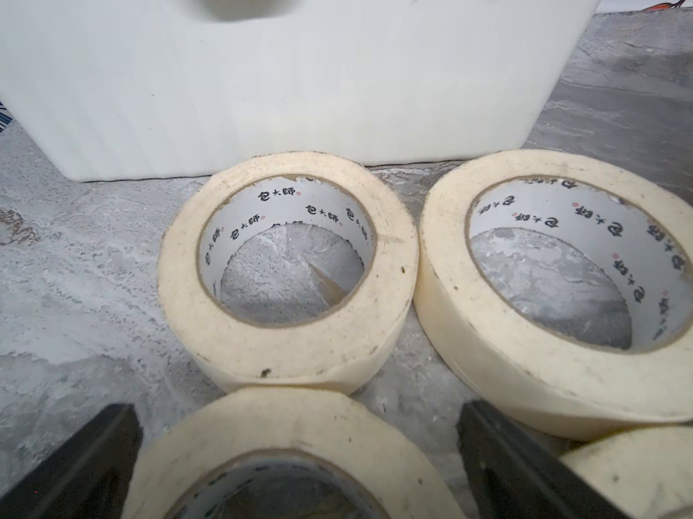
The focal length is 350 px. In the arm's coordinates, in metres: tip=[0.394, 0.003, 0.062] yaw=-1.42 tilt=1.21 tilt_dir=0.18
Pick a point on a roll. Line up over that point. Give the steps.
Roll: pixel (291, 453)
Going straight down, the gripper lands at: (302, 441)
Offset right in the image ~ -0.003 m
Offset up in the image ~ -0.003 m
Image right, in the arm's axes = (cos(yaw), sin(yaw)) = (cos(-1.42), sin(-1.42)) = (0.150, -0.989)
Image up, in the arm's axes = (-sin(yaw), cos(yaw)) = (0.989, 0.150)
Move = offset right * image right + offset up * image up = -0.003 * (0.150, -0.989) + (-0.003) * (0.989, 0.150) = (-0.003, 0.003) m
Target = tip + move = (0.394, 0.003) + (-0.003, 0.003) = (0.391, 0.006) m
Distance to move = sqrt((-0.003)**2 + 0.003**2) = 0.004 m
Lined up before the move (within 0.02 m)? 0.004 < 0.02, so yes
